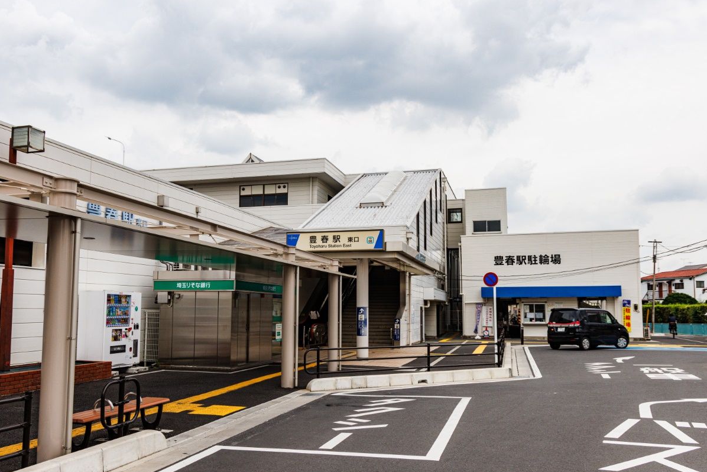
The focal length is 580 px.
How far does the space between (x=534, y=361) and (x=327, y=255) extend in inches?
312

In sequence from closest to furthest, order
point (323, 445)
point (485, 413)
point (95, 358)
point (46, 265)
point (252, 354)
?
point (46, 265) < point (323, 445) < point (485, 413) < point (95, 358) < point (252, 354)

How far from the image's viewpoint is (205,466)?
6.65 metres

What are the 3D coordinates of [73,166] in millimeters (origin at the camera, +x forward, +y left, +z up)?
(15723, 7733, 1915)

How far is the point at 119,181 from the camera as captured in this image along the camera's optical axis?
698 inches

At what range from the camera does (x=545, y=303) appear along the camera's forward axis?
1407 inches

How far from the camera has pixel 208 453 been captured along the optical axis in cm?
729

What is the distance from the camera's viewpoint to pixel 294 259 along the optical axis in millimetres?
13074

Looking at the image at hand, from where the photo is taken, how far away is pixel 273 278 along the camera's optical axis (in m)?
19.7

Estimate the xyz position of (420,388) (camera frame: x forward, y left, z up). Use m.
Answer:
(13.49, -1.54, -3.52)

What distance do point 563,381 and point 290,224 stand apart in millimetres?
22723

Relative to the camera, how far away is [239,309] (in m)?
18.0

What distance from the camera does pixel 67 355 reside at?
6195 millimetres

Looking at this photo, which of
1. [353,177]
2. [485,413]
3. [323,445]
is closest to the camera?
[323,445]

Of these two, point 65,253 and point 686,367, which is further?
point 686,367

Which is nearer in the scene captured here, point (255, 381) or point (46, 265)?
point (46, 265)

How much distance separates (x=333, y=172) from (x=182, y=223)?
28.9 m

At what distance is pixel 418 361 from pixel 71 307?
15.1 meters

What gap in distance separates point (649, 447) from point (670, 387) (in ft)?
21.6

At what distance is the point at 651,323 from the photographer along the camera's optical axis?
50.4m

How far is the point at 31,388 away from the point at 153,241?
659cm

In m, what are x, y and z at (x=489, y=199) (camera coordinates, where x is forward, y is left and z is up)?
(46.90, -10.70, 2.84)

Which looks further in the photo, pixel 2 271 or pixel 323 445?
pixel 2 271
